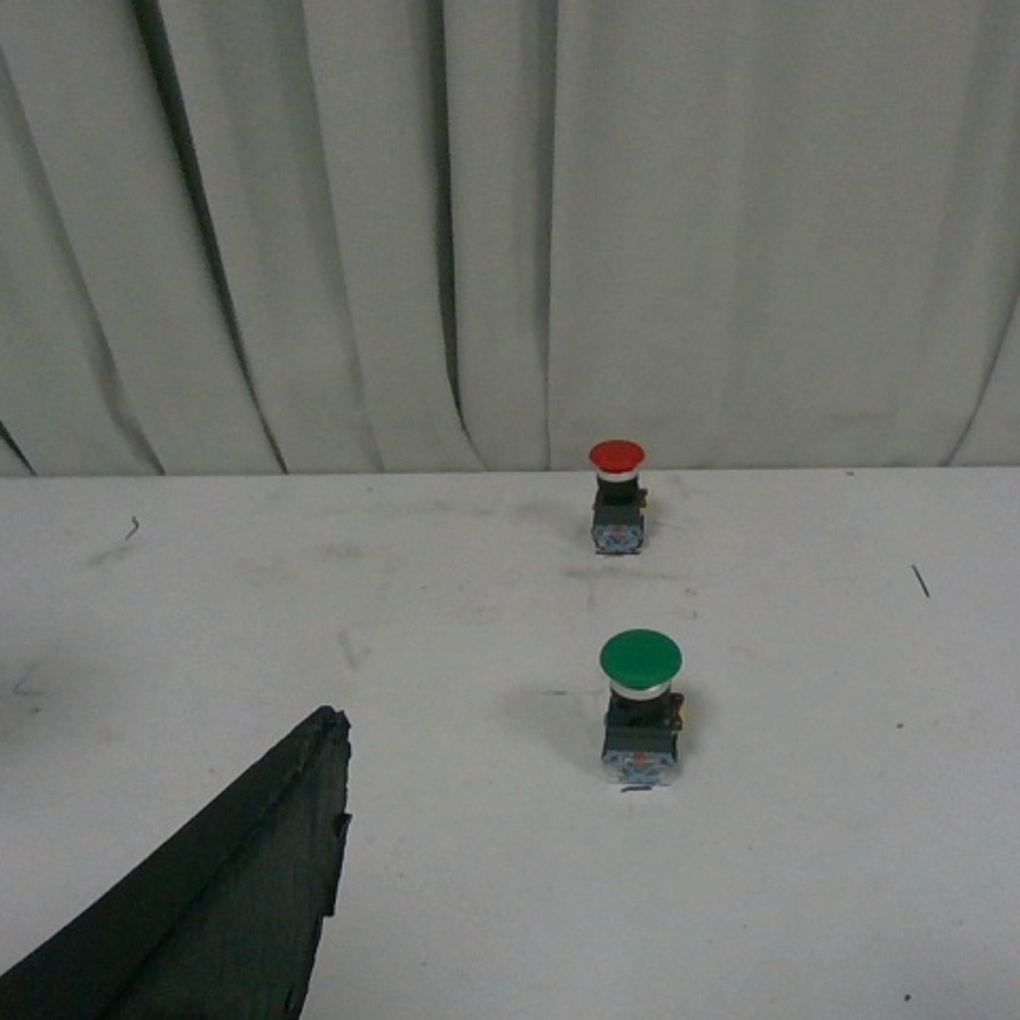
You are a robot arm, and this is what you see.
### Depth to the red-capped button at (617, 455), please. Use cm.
58.0cm

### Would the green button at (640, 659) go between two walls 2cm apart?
No

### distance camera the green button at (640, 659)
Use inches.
15.4in

